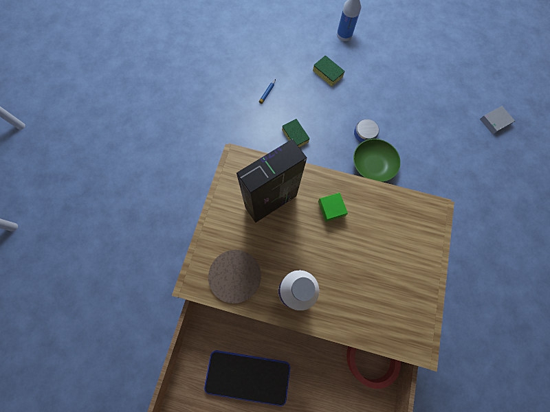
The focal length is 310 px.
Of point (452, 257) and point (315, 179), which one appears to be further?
point (452, 257)

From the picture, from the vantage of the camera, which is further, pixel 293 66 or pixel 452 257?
pixel 293 66

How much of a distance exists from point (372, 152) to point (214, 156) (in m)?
0.570

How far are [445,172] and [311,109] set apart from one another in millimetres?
533

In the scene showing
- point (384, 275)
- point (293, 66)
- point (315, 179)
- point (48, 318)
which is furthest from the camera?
point (293, 66)

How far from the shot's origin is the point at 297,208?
0.599 meters

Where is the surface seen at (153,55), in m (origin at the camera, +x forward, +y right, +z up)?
(1.215, -0.480, 0.594)

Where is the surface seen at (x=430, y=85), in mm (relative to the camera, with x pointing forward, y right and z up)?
(1201, 606, 472)

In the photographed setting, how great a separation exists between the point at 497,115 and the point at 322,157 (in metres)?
0.675

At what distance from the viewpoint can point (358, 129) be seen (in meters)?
1.098

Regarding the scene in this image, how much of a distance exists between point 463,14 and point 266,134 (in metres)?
1.020

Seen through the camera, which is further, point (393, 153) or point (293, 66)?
point (293, 66)

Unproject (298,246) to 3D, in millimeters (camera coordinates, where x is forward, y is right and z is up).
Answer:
(577, 43, -77)

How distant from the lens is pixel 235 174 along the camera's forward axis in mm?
617

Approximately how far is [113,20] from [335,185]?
1.248 metres

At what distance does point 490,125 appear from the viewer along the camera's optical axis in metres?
1.132

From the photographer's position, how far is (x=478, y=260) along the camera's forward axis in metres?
1.006

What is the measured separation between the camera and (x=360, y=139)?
110.6 cm

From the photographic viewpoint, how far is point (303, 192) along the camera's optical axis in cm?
60.9

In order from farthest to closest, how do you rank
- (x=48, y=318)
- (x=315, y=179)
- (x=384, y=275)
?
(x=48, y=318)
(x=315, y=179)
(x=384, y=275)

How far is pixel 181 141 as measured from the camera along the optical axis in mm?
1109

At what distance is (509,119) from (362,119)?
1.757 ft

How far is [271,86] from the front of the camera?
1168 millimetres
